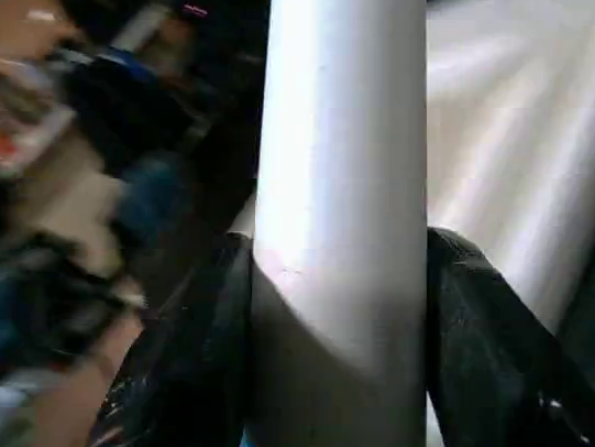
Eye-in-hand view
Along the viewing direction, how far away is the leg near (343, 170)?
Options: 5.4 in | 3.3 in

3.3 in

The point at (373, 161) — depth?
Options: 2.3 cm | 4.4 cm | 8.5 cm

8.5 cm

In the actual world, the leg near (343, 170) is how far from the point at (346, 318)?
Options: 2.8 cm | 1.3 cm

2.8 cm

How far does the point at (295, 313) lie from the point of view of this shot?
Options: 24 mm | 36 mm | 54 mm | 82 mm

82 mm

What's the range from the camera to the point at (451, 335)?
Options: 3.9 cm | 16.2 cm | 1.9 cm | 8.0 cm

8.0 cm

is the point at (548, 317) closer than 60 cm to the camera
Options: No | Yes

Yes

